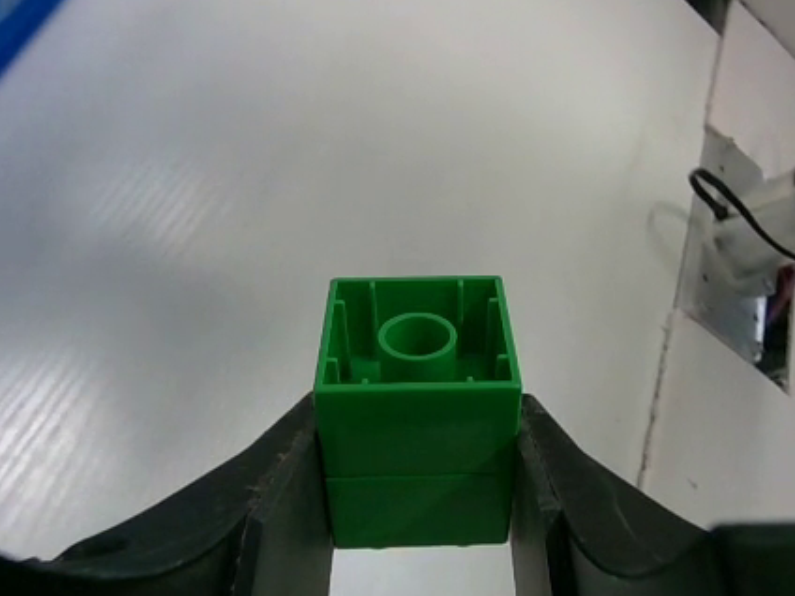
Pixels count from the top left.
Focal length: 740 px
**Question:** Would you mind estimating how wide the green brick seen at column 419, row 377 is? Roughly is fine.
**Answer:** The true width of the green brick seen at column 419, row 377 is 32 mm.

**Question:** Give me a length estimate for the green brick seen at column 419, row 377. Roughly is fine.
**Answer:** The longest side of the green brick seen at column 419, row 377 is approximately 49 mm.

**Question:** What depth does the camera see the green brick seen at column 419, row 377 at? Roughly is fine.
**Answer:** The camera is separated from the green brick seen at column 419, row 377 by 122 mm.

